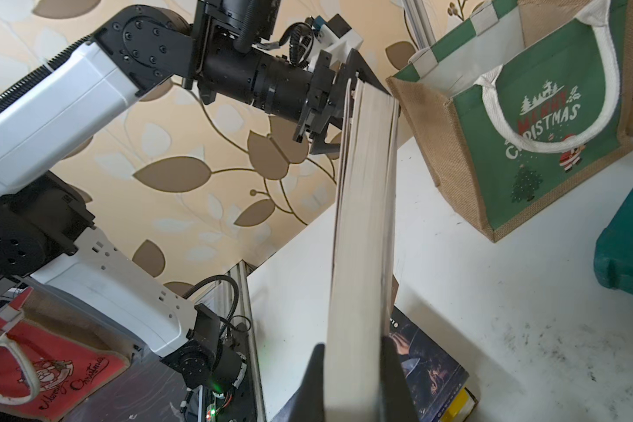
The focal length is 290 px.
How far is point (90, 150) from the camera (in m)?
0.60
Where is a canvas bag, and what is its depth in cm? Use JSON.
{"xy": [516, 96], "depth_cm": 35.6}
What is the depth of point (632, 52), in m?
0.37
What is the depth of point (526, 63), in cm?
34.2
